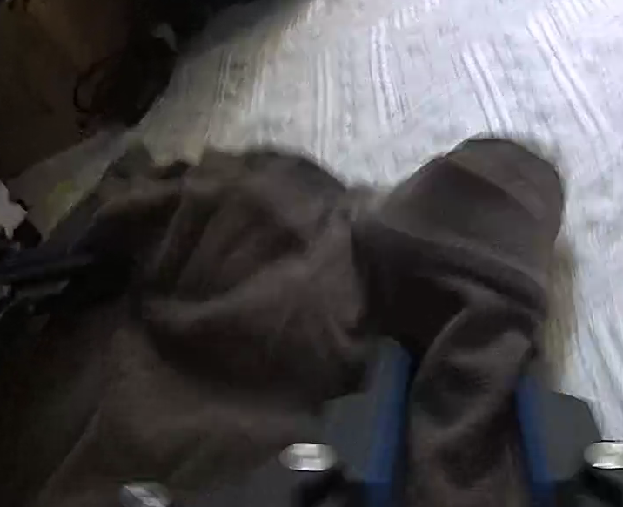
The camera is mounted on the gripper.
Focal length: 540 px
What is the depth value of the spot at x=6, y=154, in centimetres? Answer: 46.0 cm.
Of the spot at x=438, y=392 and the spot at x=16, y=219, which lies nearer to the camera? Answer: That would be the spot at x=438, y=392.
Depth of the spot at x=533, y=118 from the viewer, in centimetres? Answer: Depth: 17.2 cm.
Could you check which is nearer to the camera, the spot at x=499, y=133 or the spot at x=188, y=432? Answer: That would be the spot at x=188, y=432.
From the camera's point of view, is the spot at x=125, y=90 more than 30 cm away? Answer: Yes
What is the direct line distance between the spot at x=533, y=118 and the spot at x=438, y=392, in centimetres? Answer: Approximately 11.4 cm.
